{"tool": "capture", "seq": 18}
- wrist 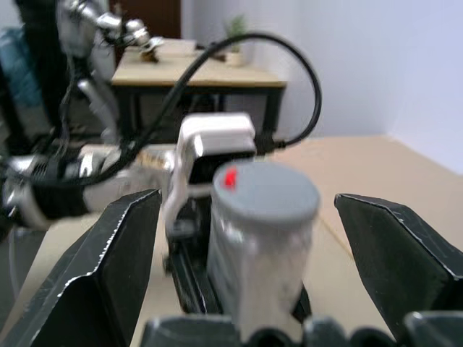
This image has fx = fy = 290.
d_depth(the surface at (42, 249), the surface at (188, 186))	157 millimetres
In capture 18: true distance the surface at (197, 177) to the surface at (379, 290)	127 millimetres
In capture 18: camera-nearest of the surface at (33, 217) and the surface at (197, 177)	the surface at (197, 177)
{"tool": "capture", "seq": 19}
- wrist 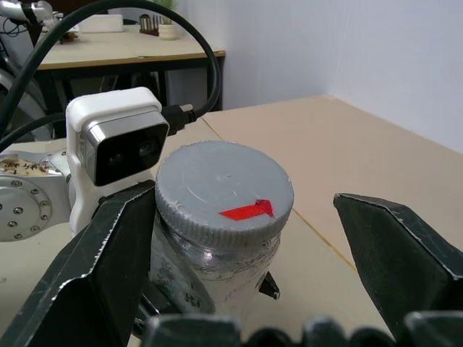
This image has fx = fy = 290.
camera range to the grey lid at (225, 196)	90 millimetres
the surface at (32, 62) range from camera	151 millimetres
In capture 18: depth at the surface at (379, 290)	79 millimetres
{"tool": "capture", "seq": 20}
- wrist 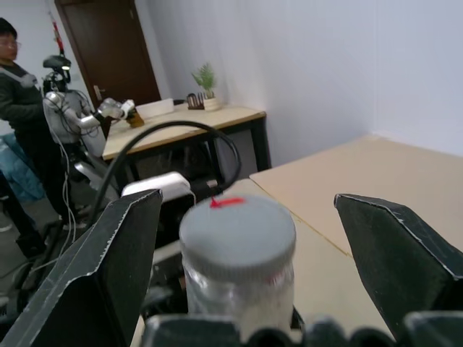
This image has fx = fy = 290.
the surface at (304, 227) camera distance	484 millimetres
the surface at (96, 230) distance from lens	67 millimetres
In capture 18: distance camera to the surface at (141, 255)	80 millimetres
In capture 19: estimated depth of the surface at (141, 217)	76 millimetres
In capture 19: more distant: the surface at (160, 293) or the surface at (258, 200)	the surface at (160, 293)
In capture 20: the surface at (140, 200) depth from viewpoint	83 millimetres
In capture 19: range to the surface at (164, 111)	178 millimetres
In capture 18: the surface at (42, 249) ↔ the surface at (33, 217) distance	104 millimetres
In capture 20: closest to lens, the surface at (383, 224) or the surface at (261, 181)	the surface at (383, 224)
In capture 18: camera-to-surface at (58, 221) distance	291 millimetres
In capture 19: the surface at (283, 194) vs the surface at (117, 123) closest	the surface at (283, 194)
